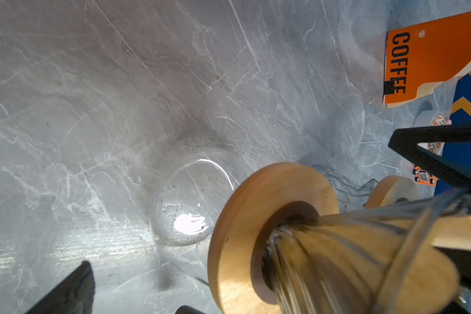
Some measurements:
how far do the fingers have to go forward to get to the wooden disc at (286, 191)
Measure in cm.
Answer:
about 4.3cm
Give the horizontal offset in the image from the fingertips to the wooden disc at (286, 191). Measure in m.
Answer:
0.049m to the right
